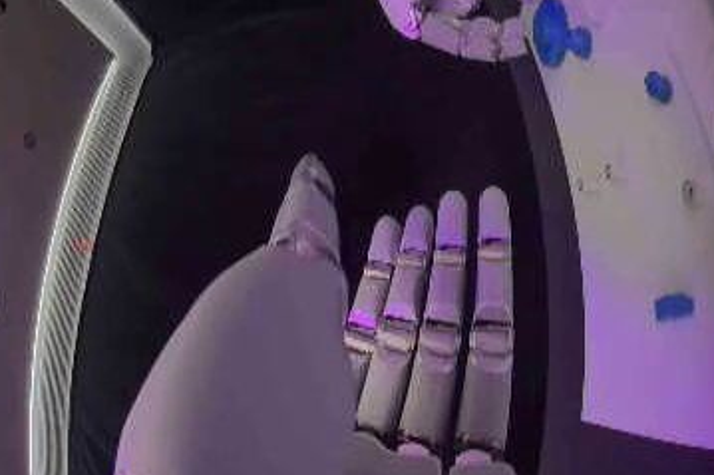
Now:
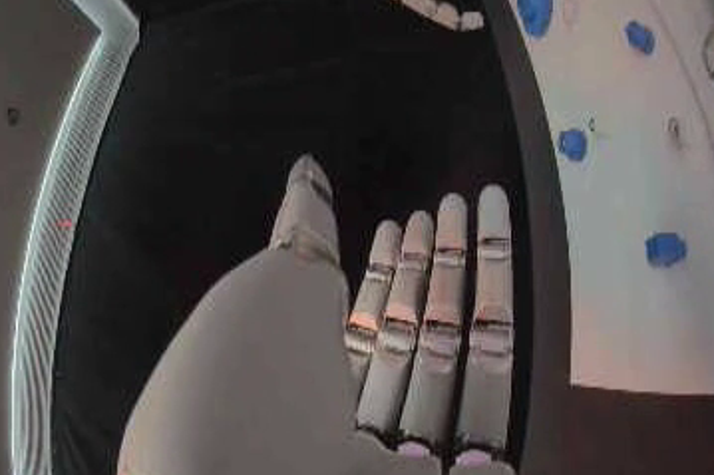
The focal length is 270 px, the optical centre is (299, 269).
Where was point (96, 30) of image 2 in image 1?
[109, 54]
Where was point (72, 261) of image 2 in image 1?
[90, 282]
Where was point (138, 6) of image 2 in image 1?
[150, 30]
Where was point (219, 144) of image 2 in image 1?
[234, 168]
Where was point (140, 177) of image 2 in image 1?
[156, 201]
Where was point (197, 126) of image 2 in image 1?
[212, 150]
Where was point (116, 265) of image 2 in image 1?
[133, 288]
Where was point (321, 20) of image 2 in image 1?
[332, 41]
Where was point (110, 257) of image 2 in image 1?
[127, 280]
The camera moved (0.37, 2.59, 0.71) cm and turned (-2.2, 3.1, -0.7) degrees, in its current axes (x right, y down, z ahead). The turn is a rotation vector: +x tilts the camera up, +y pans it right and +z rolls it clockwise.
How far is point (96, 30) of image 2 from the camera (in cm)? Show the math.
Match in image 1: (109, 54)
Lens distortion: too large to triangulate
Depth by eye ≈ 100.5 cm
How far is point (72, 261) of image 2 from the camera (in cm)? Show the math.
Match in image 1: (90, 282)
Lens distortion: too large to triangulate
Depth by eye ≈ 91.4 cm
